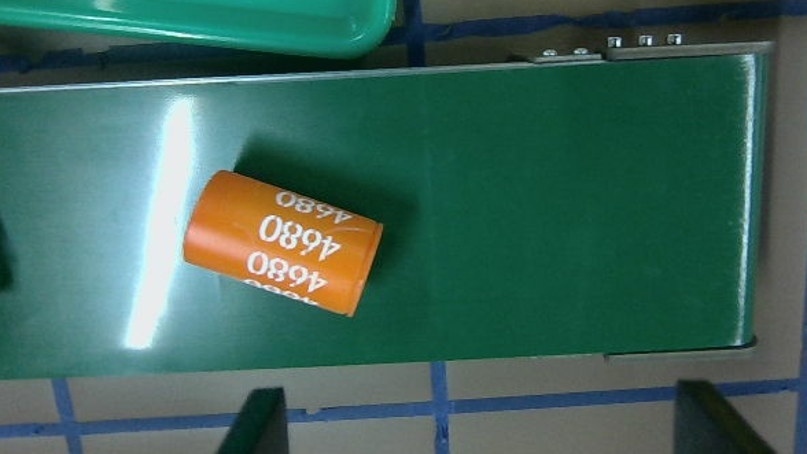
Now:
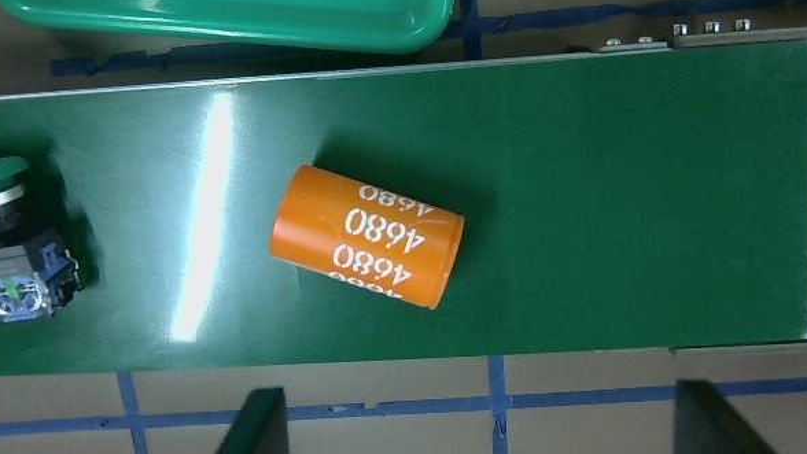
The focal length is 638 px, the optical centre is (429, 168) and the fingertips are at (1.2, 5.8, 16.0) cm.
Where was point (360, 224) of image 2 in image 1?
[275, 231]
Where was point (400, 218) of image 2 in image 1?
[316, 225]
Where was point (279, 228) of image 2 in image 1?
[192, 234]
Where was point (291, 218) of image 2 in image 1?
[205, 224]
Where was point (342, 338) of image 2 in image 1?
[264, 344]
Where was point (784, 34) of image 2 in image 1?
[713, 50]
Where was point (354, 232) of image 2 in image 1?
[269, 239]
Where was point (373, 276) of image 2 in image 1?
[289, 283]
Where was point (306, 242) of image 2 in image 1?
[220, 248]
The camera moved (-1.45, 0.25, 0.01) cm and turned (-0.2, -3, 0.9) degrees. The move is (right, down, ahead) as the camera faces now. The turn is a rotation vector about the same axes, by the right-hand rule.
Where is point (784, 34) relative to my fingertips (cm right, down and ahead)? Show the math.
Match in image 1: (713, 50)
Lens distortion: small
Corrected for the turn = (713, 50) rotated by (0.2, 3, -0.9) degrees = (752, 40)
Shift in x = 752 − 784 = -32 px
Pixels from centre = 752 − 429 = 323 px
Depth = (focal length × move right − pixels from centre × move ahead) / shift = (638 × (-1.45) − 323 × 0.01) / (-32) = (-925.1 − 3.23) / (-32) = -928.33 / (-32) = 29.0 cm
Right of the camera = (x − centre x) × depth / focal length = (784 − 429) × 29.0 / 638 = 16.1 cm
Down from the camera = (y − centre y) × depth / focal length = (34 − 168) × 29.0 / 638 = -6.1 cm
Offset = (right, down, depth) − fingertips = (16.1, -6.1, 29.0) − (1.2, 5.8, 16.0) = (14.9, -11.9, 13.0) cm
Between the fingers? no
